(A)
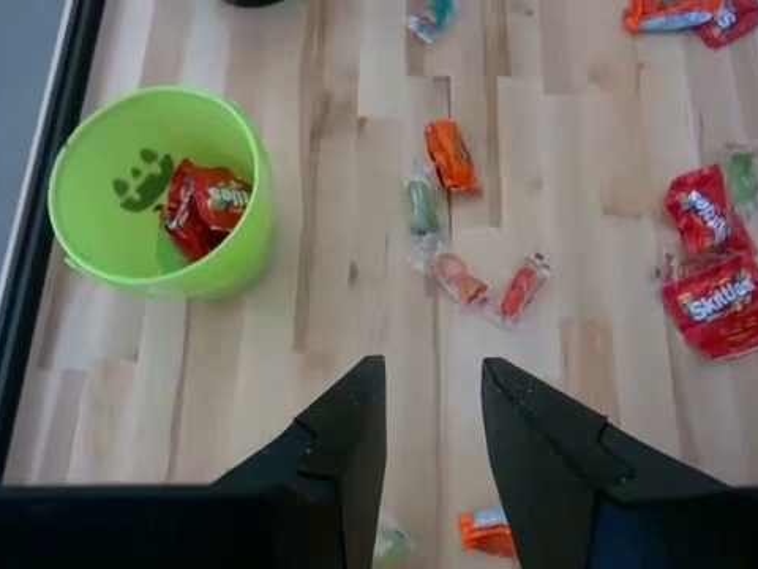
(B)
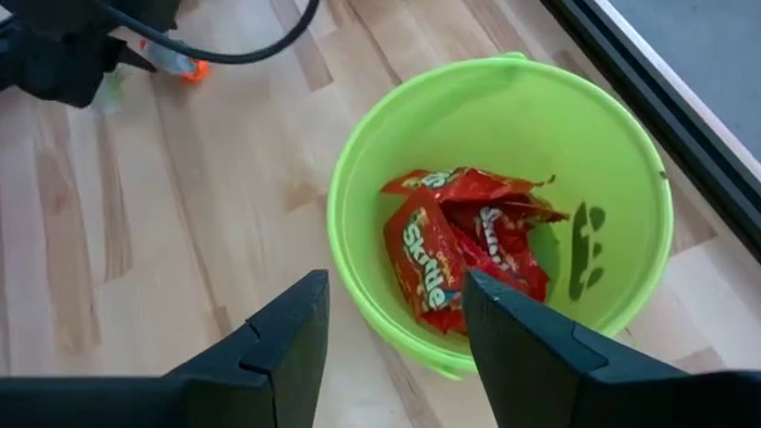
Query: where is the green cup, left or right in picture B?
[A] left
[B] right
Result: [B] right
